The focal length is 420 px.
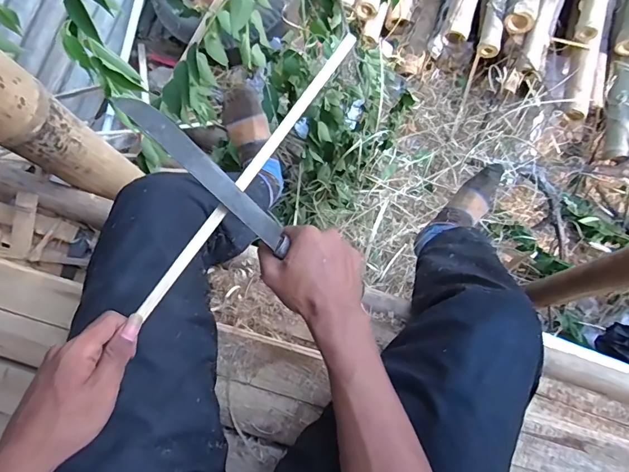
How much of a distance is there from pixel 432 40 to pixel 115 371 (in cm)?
138.0

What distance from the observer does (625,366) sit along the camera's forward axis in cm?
72.9

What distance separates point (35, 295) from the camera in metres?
0.505

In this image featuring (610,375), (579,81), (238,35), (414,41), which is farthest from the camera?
(414,41)

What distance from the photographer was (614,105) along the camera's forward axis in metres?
1.261

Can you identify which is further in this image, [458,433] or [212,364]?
[212,364]

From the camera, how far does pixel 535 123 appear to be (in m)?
1.248

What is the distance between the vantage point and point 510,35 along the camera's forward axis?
1.183 meters

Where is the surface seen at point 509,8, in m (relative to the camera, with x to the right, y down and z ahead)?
(0.532, -0.618, 1.145)

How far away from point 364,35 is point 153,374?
1.242m

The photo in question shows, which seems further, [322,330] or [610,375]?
[610,375]

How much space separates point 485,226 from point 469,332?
938 mm

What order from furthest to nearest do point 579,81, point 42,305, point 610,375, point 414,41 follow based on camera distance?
1. point 414,41
2. point 579,81
3. point 610,375
4. point 42,305

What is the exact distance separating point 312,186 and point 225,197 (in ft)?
2.357

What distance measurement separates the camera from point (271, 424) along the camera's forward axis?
0.464m

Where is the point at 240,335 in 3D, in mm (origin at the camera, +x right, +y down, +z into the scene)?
(-84, 113, 481)

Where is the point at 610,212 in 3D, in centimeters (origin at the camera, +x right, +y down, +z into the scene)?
(88.9, -7.1, 126.5)

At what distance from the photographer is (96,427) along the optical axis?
0.321m

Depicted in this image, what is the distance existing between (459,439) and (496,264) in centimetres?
24.0

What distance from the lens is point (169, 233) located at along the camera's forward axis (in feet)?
1.403

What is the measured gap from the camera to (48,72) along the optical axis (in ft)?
3.942

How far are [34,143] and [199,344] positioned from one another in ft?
0.976

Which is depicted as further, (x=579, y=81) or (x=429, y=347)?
(x=579, y=81)
